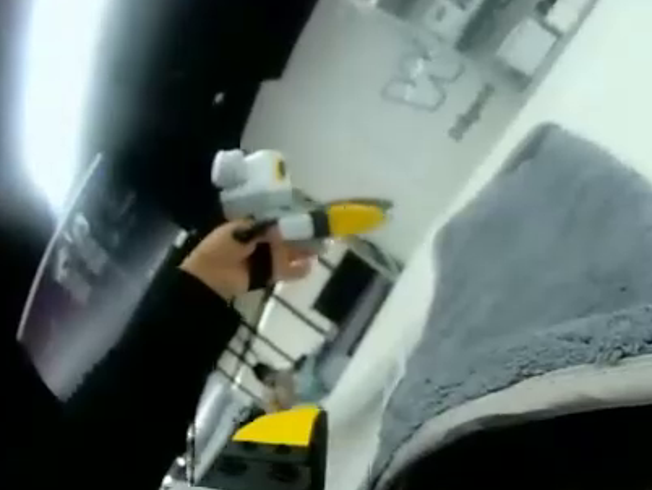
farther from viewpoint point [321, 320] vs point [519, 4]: point [321, 320]
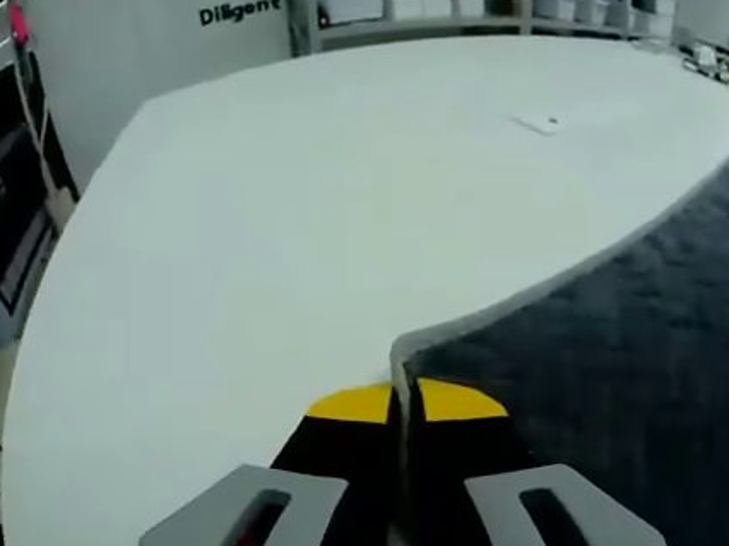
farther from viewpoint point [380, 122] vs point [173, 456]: point [380, 122]
